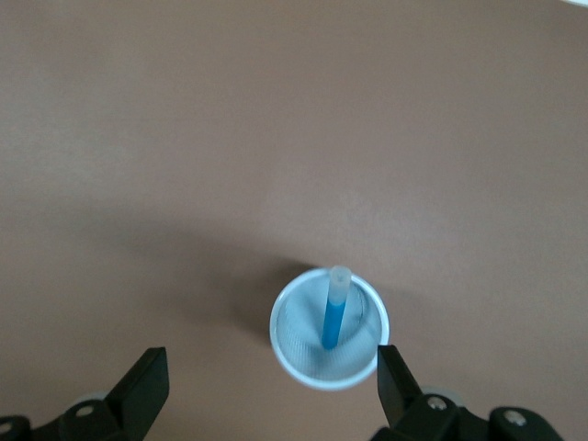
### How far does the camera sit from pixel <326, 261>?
36.3 centimeters

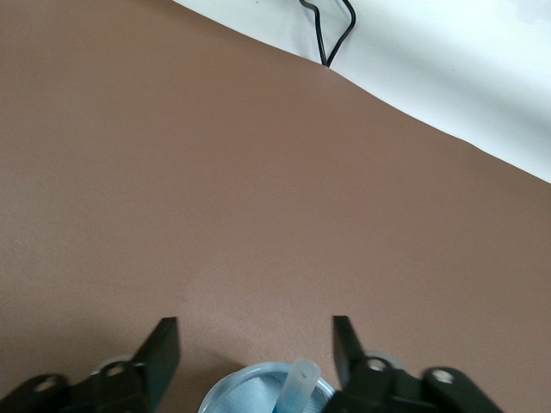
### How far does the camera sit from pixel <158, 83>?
35.5 centimeters

